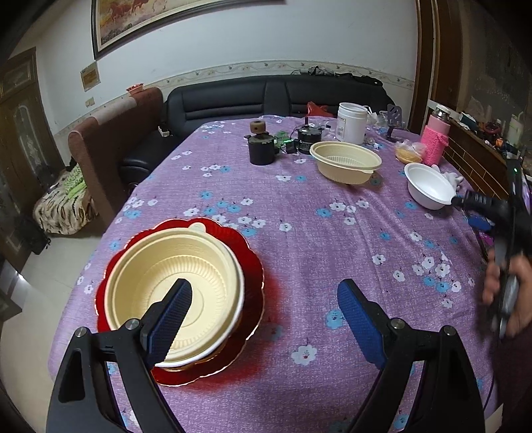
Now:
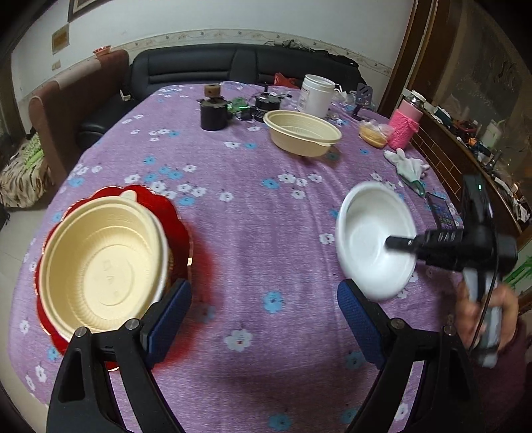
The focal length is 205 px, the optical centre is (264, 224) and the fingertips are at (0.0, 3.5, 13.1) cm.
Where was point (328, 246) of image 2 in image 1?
[380, 266]
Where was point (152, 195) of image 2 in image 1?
[219, 227]
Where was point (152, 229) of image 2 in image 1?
[227, 258]
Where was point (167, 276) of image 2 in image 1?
[243, 301]
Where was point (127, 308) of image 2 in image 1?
[197, 330]
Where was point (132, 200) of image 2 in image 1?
[202, 231]
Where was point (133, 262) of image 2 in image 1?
[202, 288]
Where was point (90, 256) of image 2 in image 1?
[157, 282]
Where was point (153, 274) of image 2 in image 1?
[230, 300]
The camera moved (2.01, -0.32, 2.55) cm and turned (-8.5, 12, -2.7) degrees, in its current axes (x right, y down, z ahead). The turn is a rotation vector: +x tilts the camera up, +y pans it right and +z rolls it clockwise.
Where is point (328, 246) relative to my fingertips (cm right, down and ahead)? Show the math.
In image 1: (380, 266)
Lens distortion: too large to triangulate
Depth by eye ≈ 24.8 cm
Right of the camera ≈ 8.0 cm
Down from the camera ≈ 2.8 cm
Offset = (right, down, depth) − fingertips = (8.0, 2.8, 24.8) − (0.0, 3.5, 13.1) = (8.0, -0.7, 11.7) cm
If I closed now, would that point be between the fingertips? no
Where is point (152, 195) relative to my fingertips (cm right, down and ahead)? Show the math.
In image 1: (219, 227)
Lens distortion: too large to triangulate
Depth by eye ≈ 19.7 cm
Right of the camera ≈ -12.2 cm
Down from the camera ≈ -3.2 cm
Offset = (right, down, depth) − fingertips = (-12.2, -3.2, 19.7) − (0.0, 3.5, 13.1) = (-12.2, -6.7, 6.6) cm
If I closed now, would that point be between the fingertips? no
